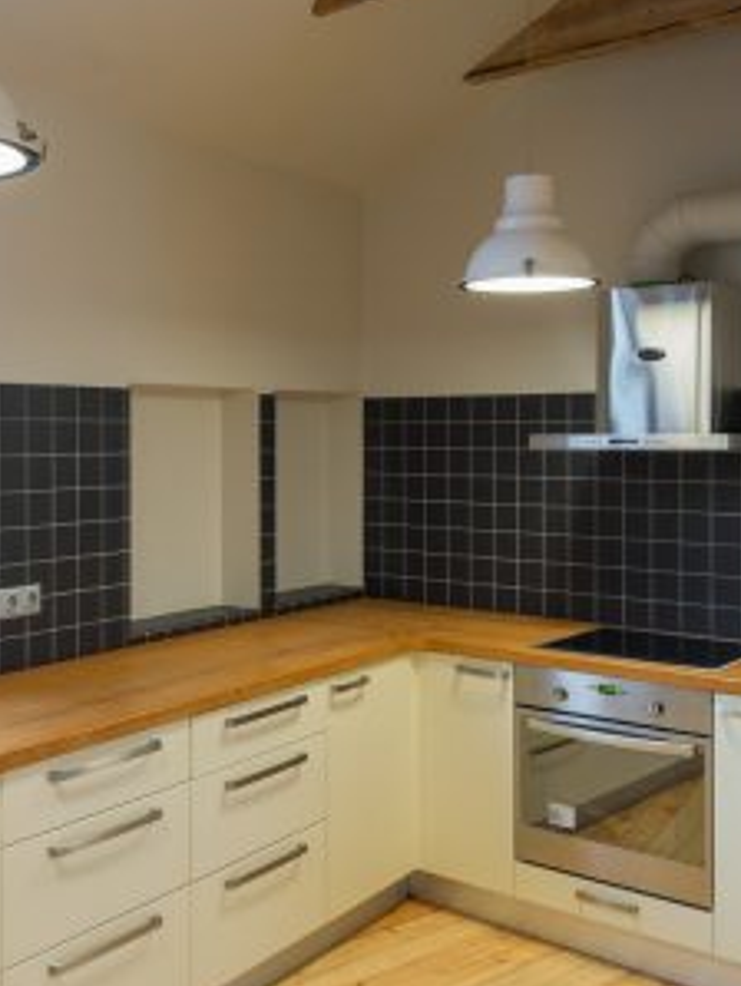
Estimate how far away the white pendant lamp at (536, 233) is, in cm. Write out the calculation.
Edges: (461, 278), (596, 277)
Physical span ≈ 31.0 cm
Span in pixels = sqrt((596 - 461)^2 + (278 - 277)^2) = 135 px
Focal length ≈ 1240 px
Depth = focal length * physical span / span in pixels = 1240 * 31.0 / 135 = 284.7 cm
